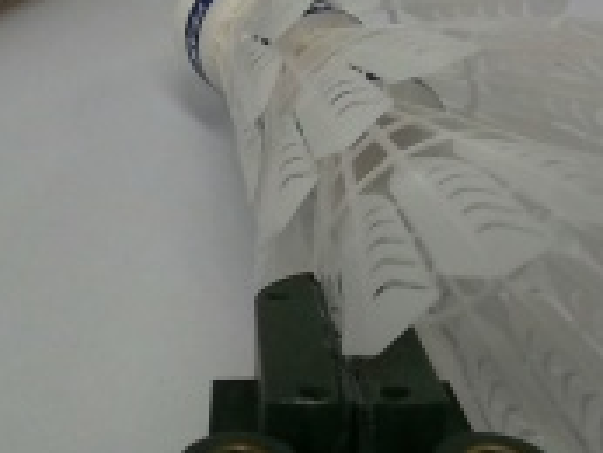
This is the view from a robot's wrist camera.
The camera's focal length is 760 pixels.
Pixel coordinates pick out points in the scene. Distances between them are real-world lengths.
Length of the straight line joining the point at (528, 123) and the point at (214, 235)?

approx 6.1 centimetres

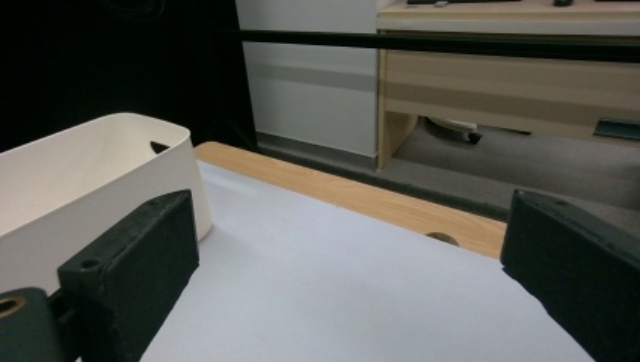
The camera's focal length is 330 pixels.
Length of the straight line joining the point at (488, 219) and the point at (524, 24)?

approx 90.3 centimetres

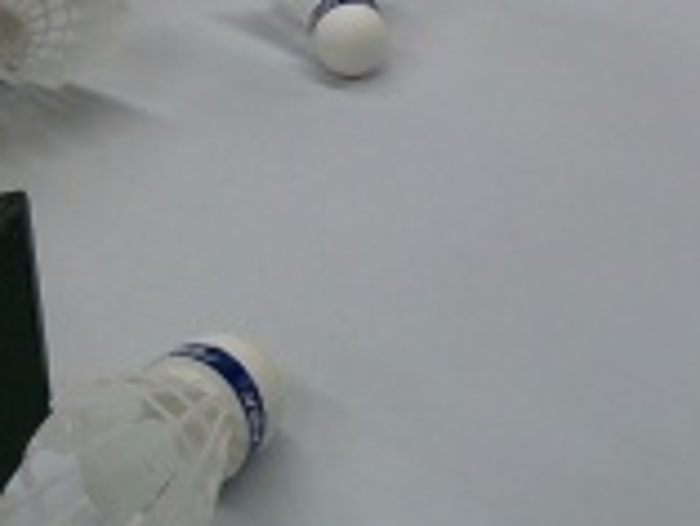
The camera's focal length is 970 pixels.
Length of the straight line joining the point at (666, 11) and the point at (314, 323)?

approx 23.6 centimetres

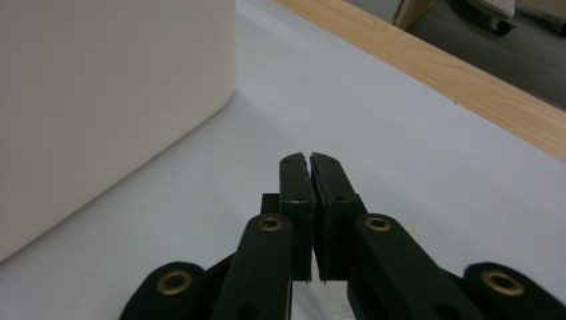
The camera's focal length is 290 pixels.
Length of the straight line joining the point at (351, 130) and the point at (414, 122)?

approx 5.2 centimetres

